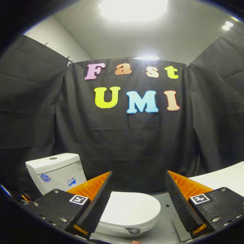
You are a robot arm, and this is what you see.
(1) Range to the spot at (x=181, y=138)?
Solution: 1.20 metres
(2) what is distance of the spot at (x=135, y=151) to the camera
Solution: 1.23 metres
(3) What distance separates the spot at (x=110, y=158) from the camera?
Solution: 1.24 metres
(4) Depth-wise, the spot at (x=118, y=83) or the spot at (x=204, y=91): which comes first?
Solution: the spot at (x=204, y=91)
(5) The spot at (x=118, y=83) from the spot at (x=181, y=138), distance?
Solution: 1.14 metres
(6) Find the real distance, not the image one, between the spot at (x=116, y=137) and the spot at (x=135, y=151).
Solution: 0.29 metres
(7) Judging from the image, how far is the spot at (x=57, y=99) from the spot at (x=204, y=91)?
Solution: 1.90 metres
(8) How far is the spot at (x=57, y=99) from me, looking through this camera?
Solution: 1.33 metres
